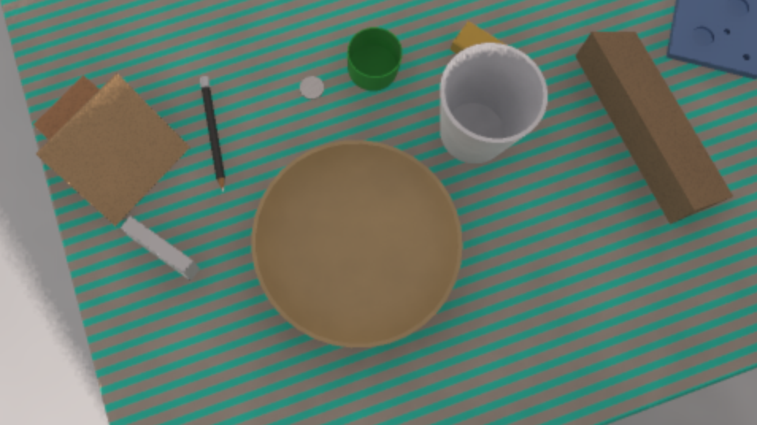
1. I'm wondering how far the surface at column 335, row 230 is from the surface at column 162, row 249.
~13.2cm.
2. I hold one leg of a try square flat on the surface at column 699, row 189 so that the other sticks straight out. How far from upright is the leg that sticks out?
~39 deg.
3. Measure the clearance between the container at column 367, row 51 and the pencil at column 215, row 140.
~11.3cm.
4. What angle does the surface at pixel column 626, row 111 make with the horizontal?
~89 deg.
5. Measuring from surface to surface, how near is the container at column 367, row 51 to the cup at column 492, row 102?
~4.5cm.
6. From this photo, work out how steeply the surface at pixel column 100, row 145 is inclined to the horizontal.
~38 deg.
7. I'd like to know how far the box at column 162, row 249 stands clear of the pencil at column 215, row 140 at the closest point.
~5.8cm.
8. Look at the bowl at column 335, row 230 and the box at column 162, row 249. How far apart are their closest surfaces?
~4.2cm.
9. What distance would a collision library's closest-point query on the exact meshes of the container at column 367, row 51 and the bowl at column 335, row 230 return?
~5.1cm.
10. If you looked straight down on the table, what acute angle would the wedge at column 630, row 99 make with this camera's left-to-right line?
~66 deg.
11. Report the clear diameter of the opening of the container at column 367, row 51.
~4.1cm.
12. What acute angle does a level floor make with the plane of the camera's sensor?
~14 deg.
